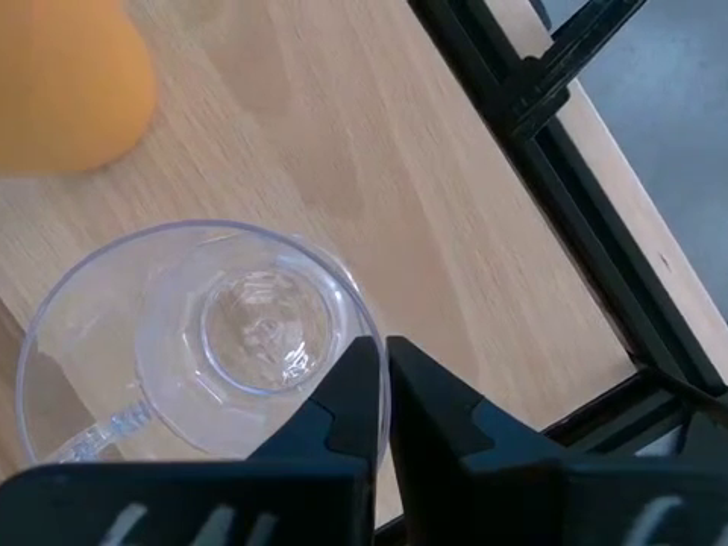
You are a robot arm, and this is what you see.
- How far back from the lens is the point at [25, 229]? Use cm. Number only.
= 18.6
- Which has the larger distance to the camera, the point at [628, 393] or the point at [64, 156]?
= point at [628, 393]
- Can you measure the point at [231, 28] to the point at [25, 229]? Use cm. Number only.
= 11.3
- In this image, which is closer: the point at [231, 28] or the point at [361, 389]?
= point at [361, 389]
